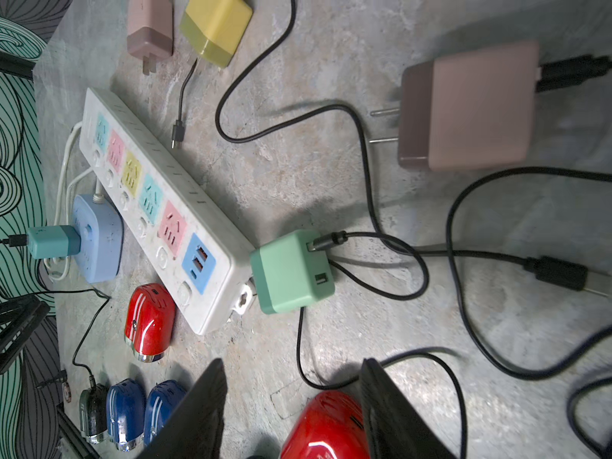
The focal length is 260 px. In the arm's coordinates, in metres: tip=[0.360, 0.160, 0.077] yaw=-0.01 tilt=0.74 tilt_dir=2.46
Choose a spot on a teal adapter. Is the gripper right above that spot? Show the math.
Teal adapter: pixel (293, 276)
Where the gripper would land: (361, 313)
Offset right in the picture ≈ -0.029 m
Offset up in the picture ≈ 0.023 m
Picture right, in the arm's axes = (cos(yaw), sin(yaw)) = (cos(-0.01), sin(-0.01)) = (1.000, -0.010)
Picture up, in the arm's axes = (-sin(yaw), cos(yaw)) = (0.010, 1.000)
Move = offset right · picture right + offset up · picture up = -0.029 · (1.000, -0.010) + 0.023 · (0.010, 1.000) = (-0.029, 0.023) m
New position = tip + move = (0.360, 0.160) + (-0.029, 0.023) = (0.331, 0.183) m
Distance to move = √((-0.029)² + 0.023²) = 0.037 m
Lined up (within 0.02 m)? 0.037 ≥ 0.02, so no
